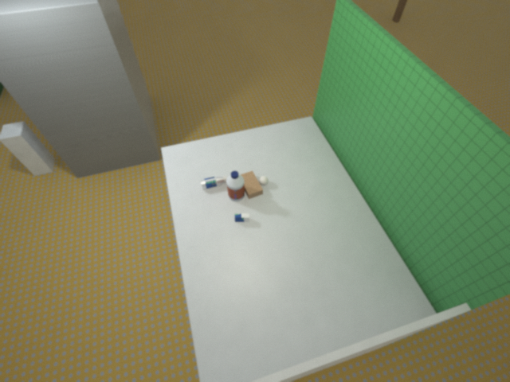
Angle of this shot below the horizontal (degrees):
54
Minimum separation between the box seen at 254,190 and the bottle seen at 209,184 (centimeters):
5.2
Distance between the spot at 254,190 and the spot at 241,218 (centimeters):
13.7
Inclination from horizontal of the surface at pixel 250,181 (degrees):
0
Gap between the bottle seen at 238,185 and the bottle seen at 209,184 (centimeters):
3.1
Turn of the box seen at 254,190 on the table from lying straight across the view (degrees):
67
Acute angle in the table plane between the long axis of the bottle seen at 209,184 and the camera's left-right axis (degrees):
17
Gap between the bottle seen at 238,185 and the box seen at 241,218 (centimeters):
7.6
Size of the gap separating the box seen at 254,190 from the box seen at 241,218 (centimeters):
8.9
